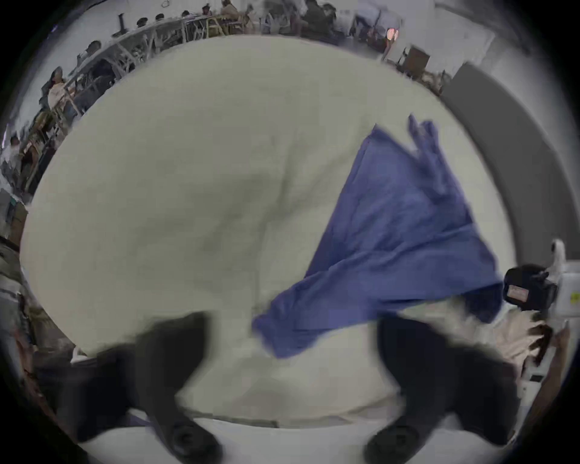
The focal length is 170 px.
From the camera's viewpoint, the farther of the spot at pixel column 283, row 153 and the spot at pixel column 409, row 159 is the spot at pixel column 409, row 159.
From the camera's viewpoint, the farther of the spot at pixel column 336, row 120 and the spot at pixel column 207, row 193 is the spot at pixel column 336, row 120.
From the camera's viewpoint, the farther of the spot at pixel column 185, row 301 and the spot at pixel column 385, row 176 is the spot at pixel column 385, row 176.
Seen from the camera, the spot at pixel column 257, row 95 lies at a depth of 255 millimeters.
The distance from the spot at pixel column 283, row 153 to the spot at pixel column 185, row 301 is 208 millimeters.
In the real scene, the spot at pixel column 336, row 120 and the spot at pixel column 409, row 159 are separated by 154 millimeters, point to point.
